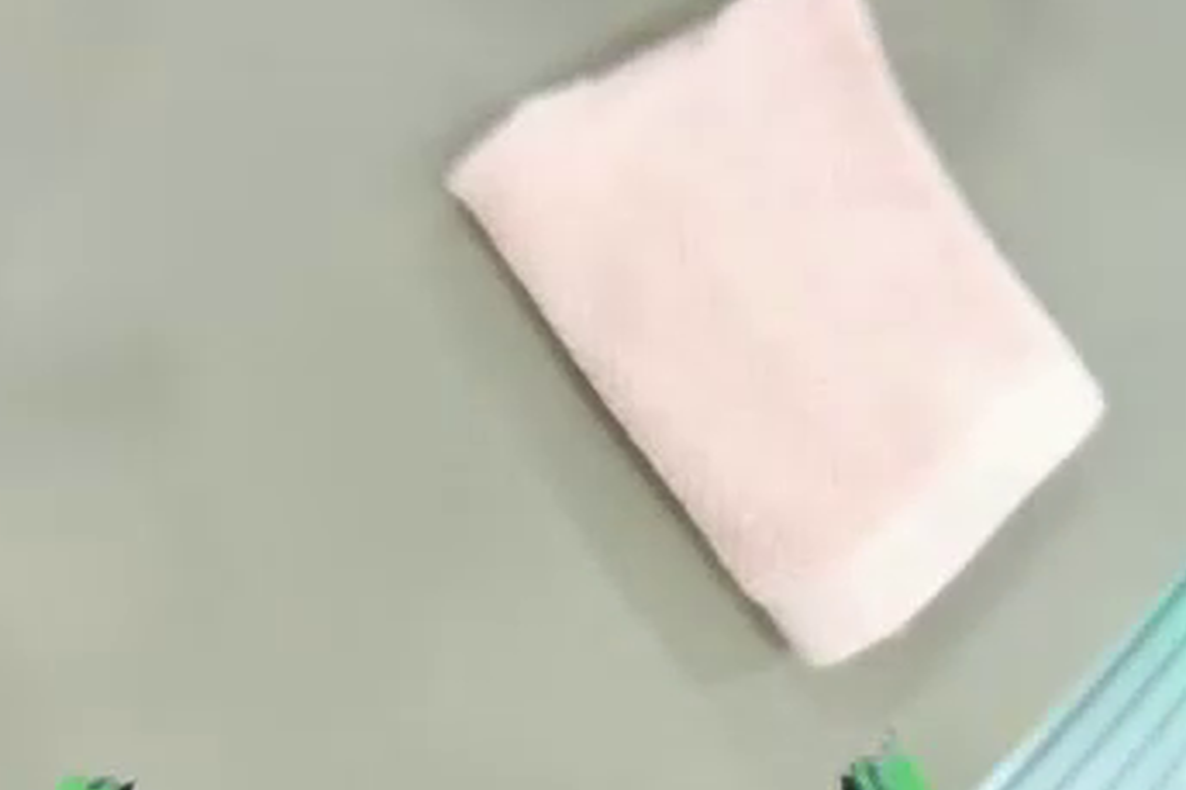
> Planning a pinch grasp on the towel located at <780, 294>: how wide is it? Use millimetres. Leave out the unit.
248
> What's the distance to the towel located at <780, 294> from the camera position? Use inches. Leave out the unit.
19.7
